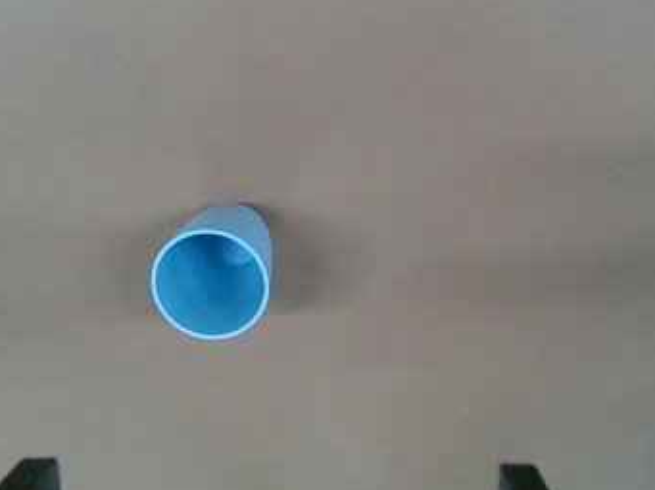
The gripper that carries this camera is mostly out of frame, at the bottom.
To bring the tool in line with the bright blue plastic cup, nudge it left.
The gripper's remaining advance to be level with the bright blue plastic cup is 412 millimeters.
